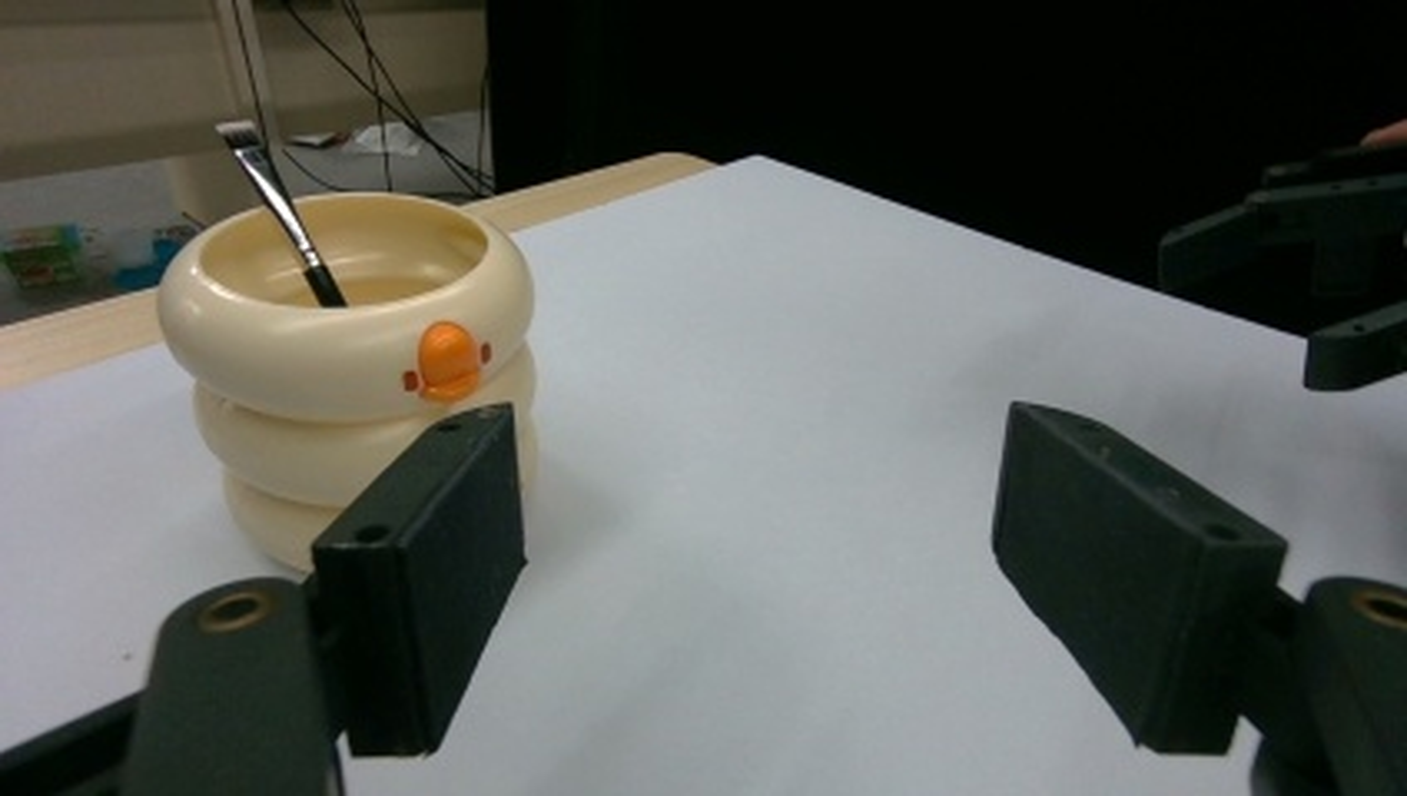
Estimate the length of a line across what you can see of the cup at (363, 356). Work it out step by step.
True span ≈ 10.3 cm
Endpoints: (195, 420), (531, 293)
Span in the image = √((531 − 195)² + (420 − 293)²) = 359 px
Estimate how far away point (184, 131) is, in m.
1.361
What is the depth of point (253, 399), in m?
0.188
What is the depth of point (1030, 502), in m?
0.094
